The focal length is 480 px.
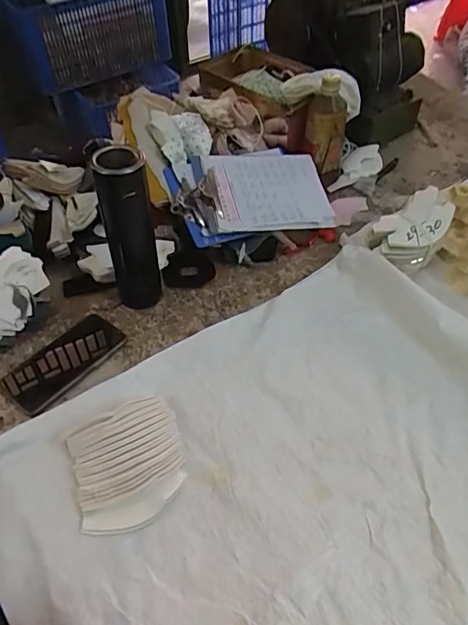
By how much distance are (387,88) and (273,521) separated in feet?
2.83

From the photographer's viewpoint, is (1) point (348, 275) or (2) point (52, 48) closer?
(1) point (348, 275)

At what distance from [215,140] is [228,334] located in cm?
38.2

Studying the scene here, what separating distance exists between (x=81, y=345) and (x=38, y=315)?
74 mm

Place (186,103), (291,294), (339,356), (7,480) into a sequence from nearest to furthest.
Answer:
(7,480) < (339,356) < (291,294) < (186,103)

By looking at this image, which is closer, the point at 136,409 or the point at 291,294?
the point at 136,409

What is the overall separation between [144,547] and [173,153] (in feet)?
1.96

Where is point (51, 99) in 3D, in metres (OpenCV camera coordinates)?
(-0.833, -0.965, 2.227)

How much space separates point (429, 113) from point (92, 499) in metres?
1.10

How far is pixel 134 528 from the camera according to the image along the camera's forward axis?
0.49 metres

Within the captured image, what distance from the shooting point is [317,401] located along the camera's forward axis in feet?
1.97

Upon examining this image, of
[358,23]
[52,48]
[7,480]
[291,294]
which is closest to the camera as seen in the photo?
[7,480]

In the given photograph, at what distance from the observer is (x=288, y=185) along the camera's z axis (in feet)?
2.76

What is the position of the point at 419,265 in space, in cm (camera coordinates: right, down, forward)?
(28.8, -7.1, 74.3)

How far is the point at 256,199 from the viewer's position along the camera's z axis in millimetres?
807

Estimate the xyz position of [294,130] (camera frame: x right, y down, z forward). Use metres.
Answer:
(0.111, -0.330, 0.889)

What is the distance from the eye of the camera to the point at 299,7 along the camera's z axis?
95.7 cm

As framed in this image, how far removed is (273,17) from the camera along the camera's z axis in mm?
1018

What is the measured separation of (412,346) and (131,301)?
40.8 cm

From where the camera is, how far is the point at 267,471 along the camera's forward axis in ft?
1.77

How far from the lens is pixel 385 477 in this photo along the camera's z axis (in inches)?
21.18

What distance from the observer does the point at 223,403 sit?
59.3cm

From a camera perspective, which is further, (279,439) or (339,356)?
(339,356)
